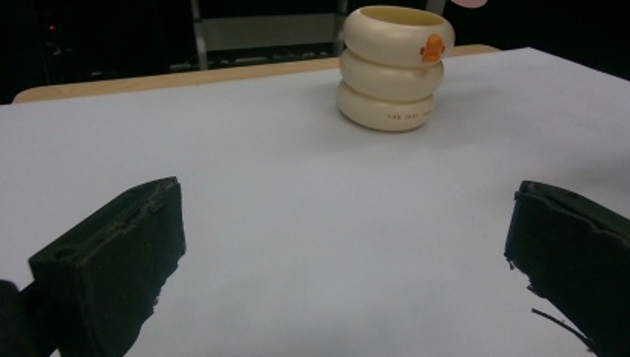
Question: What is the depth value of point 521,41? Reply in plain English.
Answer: Close to 98.5cm.

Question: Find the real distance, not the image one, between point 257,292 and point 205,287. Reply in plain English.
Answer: 2.9cm or so.

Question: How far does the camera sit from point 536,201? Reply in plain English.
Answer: 7.5cm.

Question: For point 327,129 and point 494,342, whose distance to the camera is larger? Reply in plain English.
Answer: My answer is point 327,129.

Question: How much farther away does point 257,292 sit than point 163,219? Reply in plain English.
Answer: Approximately 10.5cm.

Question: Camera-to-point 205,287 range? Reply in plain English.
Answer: Estimated at 18.3cm.

